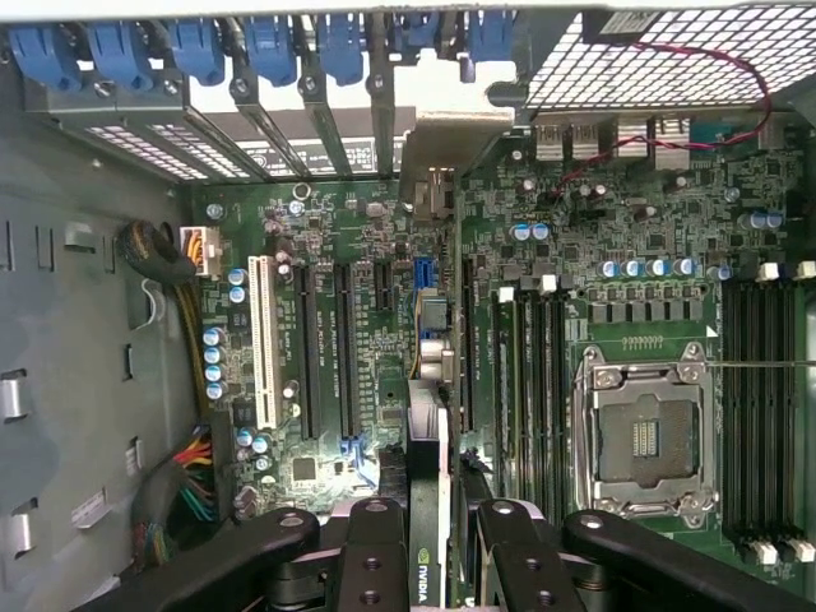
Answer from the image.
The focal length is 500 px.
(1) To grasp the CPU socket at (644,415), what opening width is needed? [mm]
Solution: 78
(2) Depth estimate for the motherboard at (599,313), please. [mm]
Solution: 259
